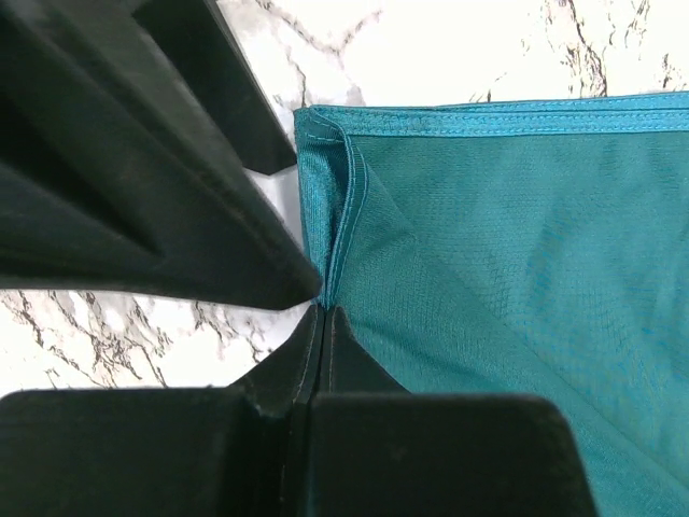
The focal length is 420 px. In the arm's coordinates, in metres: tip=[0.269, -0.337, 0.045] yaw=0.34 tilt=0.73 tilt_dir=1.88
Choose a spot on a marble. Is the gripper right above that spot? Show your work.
Marble: pixel (362, 53)
Going straight down, the gripper lands at: (330, 299)
Gap right in the image ~ 0.012 m
Gap up in the image ~ 0.095 m
Image right, in the arm's axes = (cos(yaw), sin(yaw)) = (cos(0.34), sin(0.34)) = (0.943, 0.333)
Image up, in the arm's axes = (-sin(yaw), cos(yaw)) = (-0.333, 0.943)
Move = gap right * image right + gap up * image up = 0.012 * (0.943, 0.333) + 0.095 * (-0.333, 0.943) = (-0.020, 0.094) m
Goal = tip + move = (0.269, -0.337) + (-0.020, 0.094) = (0.249, -0.243) m
Distance to move = sqrt((-0.020)**2 + 0.094**2) = 0.096 m
Lined up (within 0.02 m)? 0.096 >= 0.02, so no
